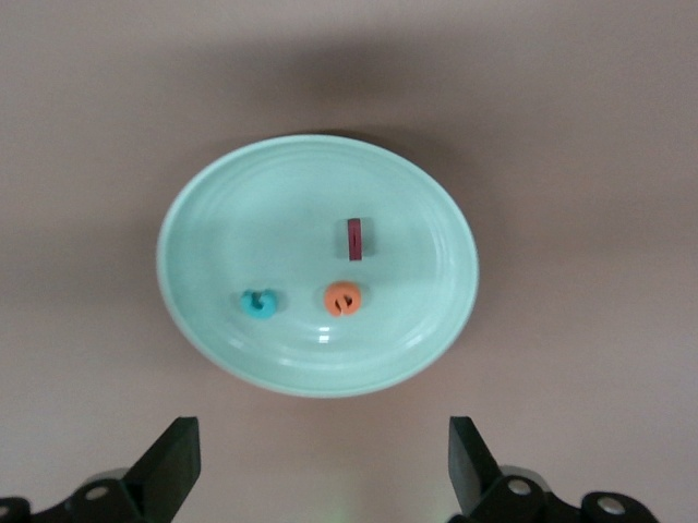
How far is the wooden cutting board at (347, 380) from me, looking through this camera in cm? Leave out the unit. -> not in the image
Give the pixel coordinates of a green plate. -> (251, 207)
